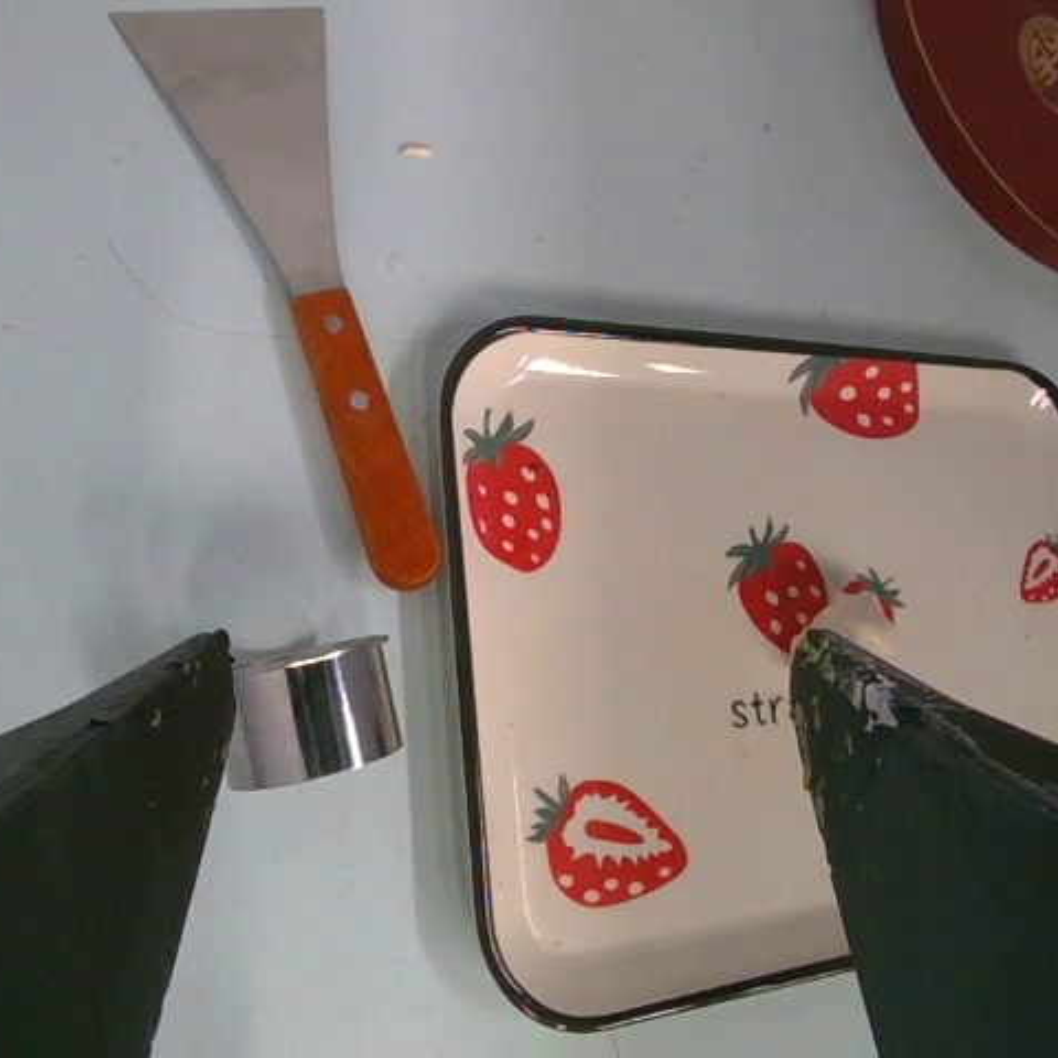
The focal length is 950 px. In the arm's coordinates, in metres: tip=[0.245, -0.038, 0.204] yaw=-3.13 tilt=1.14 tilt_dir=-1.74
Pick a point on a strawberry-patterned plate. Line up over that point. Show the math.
Strawberry-patterned plate: pixel (724, 494)
Where the gripper would land: (334, 703)
Gap right in the image ~ 0.175 m
Gap up in the image ~ 0.096 m
Image right, in the arm's axes = (cos(yaw), sin(yaw)) = (cos(-3.13), sin(-3.13)) = (-1.000, -0.012)
Image up, in the arm's axes = (-sin(yaw), cos(yaw)) = (0.012, -1.000)
Move = gap right * image right + gap up * image up = 0.175 * (-1.000, -0.012) + 0.096 * (0.012, -1.000) = (-0.174, -0.098) m
New position = tip + move = (0.245, -0.038) + (-0.174, -0.098) = (0.071, -0.136) m
Distance to move = sqrt((-0.174)**2 + (-0.098)**2) = 0.200 m
Lined up before moving (within 0.02 m)? 0.200 >= 0.02, so no
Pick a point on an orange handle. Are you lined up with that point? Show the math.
Orange handle: pixel (353, 402)
Where the gripper would land: (334, 703)
Gap right in the image ~ 0.008 m
Gap up in the image ~ 0.110 m
Image right, in the arm's axes = (cos(yaw), sin(yaw)) = (cos(-3.13), sin(-3.13)) = (-1.000, -0.012)
Image up, in the arm's axes = (-sin(yaw), cos(yaw)) = (0.012, -1.000)
Move = gap right * image right + gap up * image up = 0.008 * (-1.000, -0.012) + 0.110 * (0.012, -1.000) = (-0.007, -0.110) m
New position = tip + move = (0.245, -0.038) + (-0.007, -0.110) = (0.238, -0.148) m
Distance to move = sqrt((-0.007)**2 + (-0.110)**2) = 0.110 m
Lined up (within 0.02 m)? 0.110 >= 0.02, so no
